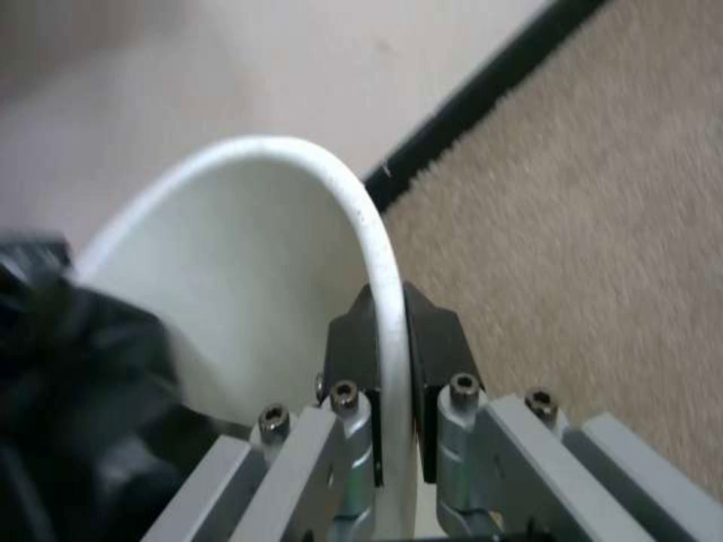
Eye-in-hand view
Operator: Estimate the camera's range to the point at [414, 51].
Robot: ~0.383 m
Operator: Camera distance of the point at [715, 367]?
Robot: ~0.264 m
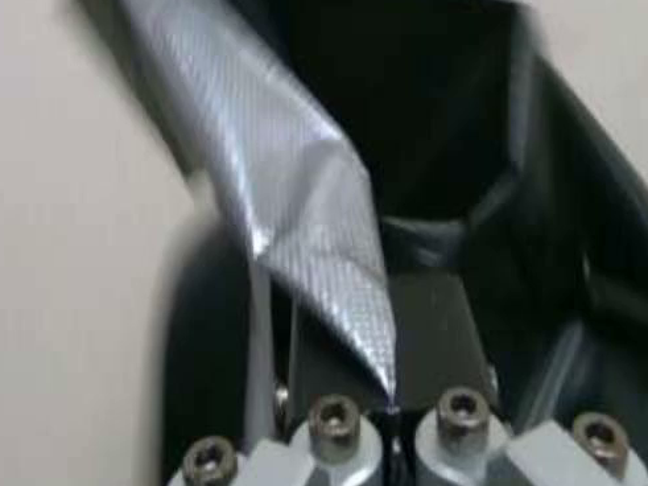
Operator: Estimate the camera's range to the point at [239, 73].
Robot: ~0.141 m
Operator: Camera distance of the point at [16, 259]?
Robot: ~0.427 m
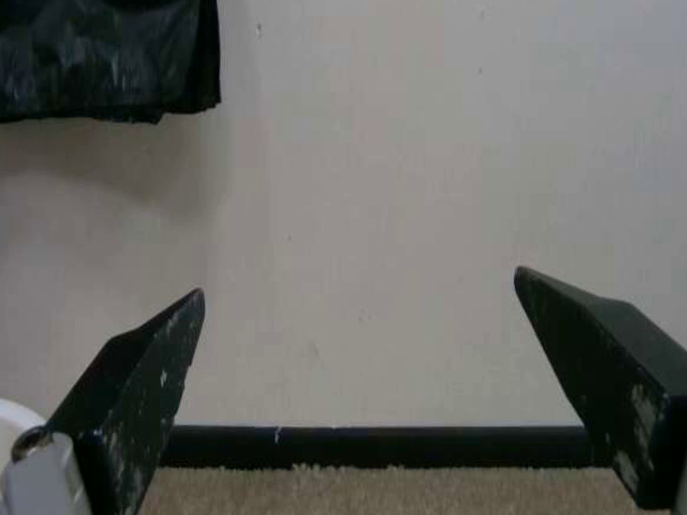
Operator: Estimate the camera's range to the point at [539, 445].
Robot: ~0.518 m
Operator: Camera distance of the point at [72, 345]?
Robot: ~0.487 m
